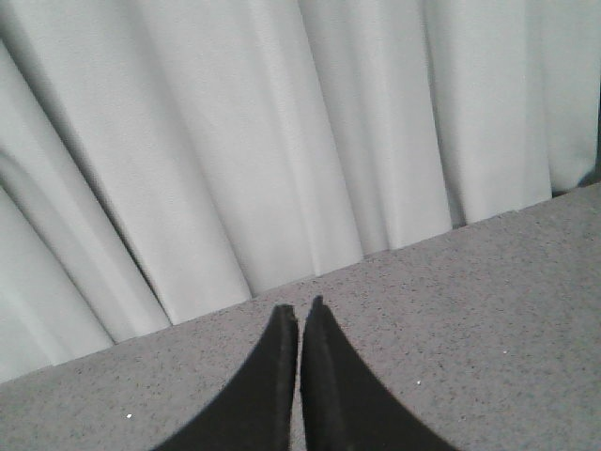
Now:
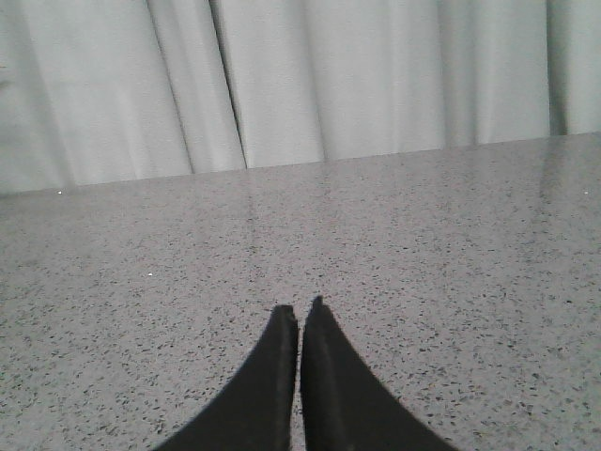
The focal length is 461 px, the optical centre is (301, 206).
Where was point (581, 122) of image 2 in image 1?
[477, 207]
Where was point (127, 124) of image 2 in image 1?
[26, 322]
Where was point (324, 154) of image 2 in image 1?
[250, 290]
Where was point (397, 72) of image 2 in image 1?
[308, 213]
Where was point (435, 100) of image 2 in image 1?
[347, 224]
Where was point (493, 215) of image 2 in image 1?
[432, 404]
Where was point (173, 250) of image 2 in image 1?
out of view
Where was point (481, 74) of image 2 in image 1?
[385, 194]
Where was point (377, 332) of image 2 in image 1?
out of view
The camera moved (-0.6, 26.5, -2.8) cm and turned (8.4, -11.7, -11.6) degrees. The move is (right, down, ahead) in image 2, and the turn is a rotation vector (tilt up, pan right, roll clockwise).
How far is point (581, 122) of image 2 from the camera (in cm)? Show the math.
Same point in image 1: (477, 207)
Lens distortion: small
With the camera's turn undone = (477, 207) rotated by (-8.4, 11.7, 11.6) degrees = (588, 329)
Parallax in y = 329 - 122 = 207 px
Pixels from centre = 329 - 206 = 123 px
Depth = (focal length · move down - pixels from centre · move ahead) / parallax = (461 · 26.5 - 123 · (-2.8)) / 207 = (12216.5 - (-344.4)) / 207 = 12560.9 / 207 = 60.7 cm
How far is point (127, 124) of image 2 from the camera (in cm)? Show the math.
Same point in image 1: (26, 322)
Lens distortion: small
With the camera's turn undone = (26, 322) rotated by (-8.4, 11.7, 11.6) degrees = (111, 335)
Parallax in y = 335 - 124 = 211 px
Pixels from centre = 335 - 206 = 129 px
Depth = (focal length · move down - pixels from centre · move ahead) / parallax = (461 · 26.5 - 129 · (-2.8)) / 211 = (12216.5 - (-361.2)) / 211 = 12577.7 / 211 = 59.6 cm
